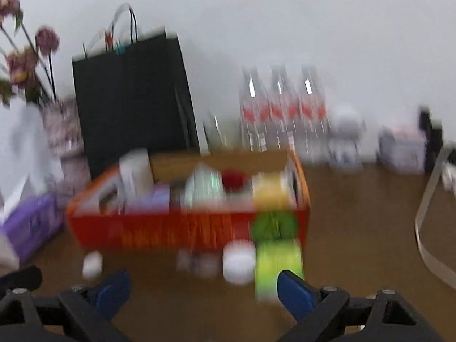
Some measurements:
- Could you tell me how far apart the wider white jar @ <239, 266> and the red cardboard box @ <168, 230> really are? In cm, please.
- 9.7 centimeters
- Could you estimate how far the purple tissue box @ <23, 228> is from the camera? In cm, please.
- 37.1 centimeters
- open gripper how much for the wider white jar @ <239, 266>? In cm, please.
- 3.8 centimeters
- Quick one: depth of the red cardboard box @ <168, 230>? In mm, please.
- 323 millimeters
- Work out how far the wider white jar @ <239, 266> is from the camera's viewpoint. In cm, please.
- 28.9 centimeters
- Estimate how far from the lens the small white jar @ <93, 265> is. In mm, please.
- 330 millimeters
